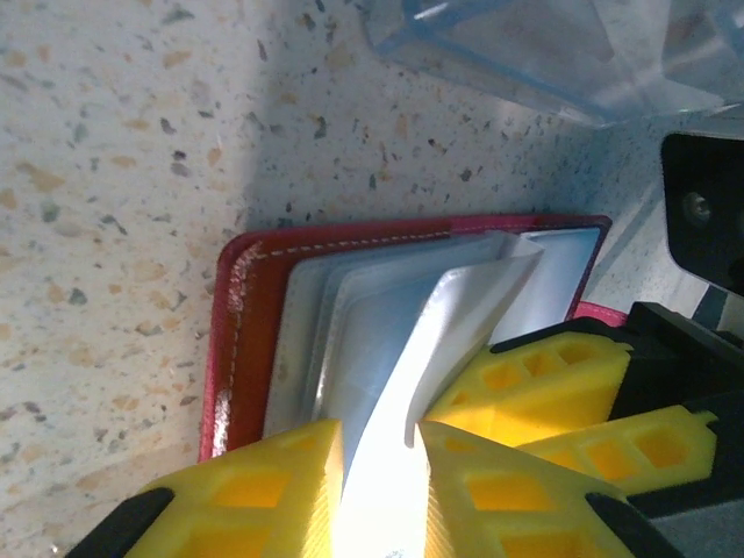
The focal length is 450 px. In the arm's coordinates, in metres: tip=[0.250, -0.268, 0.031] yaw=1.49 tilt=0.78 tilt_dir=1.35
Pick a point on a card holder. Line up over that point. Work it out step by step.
Card holder: pixel (238, 337)
Spot straight below the gripper: (342, 413)
Gap right in the picture ≈ -0.019 m
Gap up in the picture ≈ 0.031 m
Picture right, in the arm's axes = (cos(yaw), sin(yaw)) = (cos(1.49), sin(1.49)) = (0.081, 0.997)
Picture up, in the arm's axes = (-sin(yaw), cos(yaw)) = (-0.997, 0.081)
Move = gap right * picture right + gap up * picture up = -0.019 * (0.081, 0.997) + 0.031 * (-0.997, 0.081) = (-0.032, -0.016) m
Goal = tip + move = (0.250, -0.268) + (-0.032, -0.016) = (0.218, -0.284) m
Length of the move = sqrt((-0.032)^2 + (-0.016)^2) = 0.036 m
Lined up to begin with (within 0.02 m)? 0.036 >= 0.02, so no
